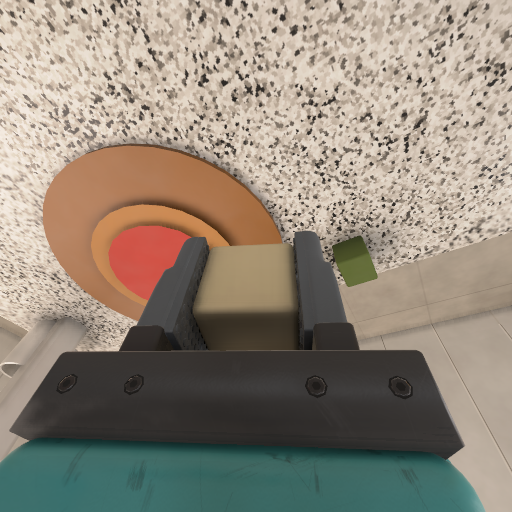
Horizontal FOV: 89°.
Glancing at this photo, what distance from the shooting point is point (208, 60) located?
0.227 m

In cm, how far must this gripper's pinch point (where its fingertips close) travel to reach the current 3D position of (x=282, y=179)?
18.9

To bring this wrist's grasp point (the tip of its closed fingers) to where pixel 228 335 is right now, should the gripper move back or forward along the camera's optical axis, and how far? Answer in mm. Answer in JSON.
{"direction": "back", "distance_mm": 28}

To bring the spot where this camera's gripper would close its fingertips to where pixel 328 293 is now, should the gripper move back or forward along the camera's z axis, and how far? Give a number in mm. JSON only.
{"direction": "back", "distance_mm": 46}

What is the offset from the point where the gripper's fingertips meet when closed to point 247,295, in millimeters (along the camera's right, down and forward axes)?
(-2, 11, -34)

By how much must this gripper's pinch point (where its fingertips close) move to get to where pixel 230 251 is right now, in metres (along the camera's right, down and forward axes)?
(-0.011, -0.006, -0.012)

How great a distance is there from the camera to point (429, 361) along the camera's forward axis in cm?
145.6

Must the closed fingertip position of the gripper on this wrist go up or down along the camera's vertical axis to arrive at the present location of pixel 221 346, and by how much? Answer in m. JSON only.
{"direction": "down", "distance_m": 0.034}

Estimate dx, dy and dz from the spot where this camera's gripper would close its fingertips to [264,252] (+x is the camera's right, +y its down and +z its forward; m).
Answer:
(0.005, -0.006, -0.015)

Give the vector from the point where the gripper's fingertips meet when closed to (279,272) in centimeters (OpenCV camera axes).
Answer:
(1.1, 0.3, -2.6)

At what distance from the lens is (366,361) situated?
6.1cm

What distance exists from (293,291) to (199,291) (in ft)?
0.120

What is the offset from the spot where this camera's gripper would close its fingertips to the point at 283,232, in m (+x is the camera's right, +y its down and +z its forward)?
(0.037, -0.035, 0.210)

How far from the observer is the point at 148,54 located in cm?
22.7

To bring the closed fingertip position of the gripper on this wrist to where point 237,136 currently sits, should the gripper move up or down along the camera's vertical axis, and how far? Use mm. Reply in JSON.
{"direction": "up", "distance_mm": 127}

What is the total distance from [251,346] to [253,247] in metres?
0.043

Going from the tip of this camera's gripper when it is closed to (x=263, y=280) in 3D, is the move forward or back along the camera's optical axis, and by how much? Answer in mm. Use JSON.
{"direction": "back", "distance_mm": 29}

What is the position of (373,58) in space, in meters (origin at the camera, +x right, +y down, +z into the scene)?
(0.100, -0.168, 0.220)

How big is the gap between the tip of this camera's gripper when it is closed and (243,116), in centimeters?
18.8
